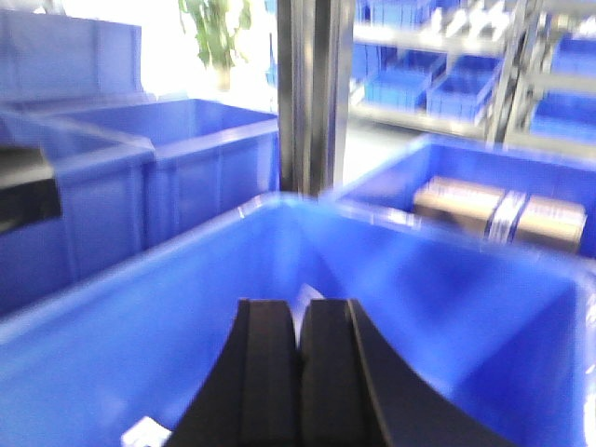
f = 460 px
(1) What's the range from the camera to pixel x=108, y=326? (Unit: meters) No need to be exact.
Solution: 0.34 meters
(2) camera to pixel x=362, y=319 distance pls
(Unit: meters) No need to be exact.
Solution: 0.11 meters
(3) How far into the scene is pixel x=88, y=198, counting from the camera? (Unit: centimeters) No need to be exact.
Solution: 55 centimeters
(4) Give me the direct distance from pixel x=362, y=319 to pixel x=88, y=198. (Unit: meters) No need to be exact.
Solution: 0.52 meters
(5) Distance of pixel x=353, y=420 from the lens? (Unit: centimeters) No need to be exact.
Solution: 8 centimeters
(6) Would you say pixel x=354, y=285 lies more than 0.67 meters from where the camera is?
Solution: No
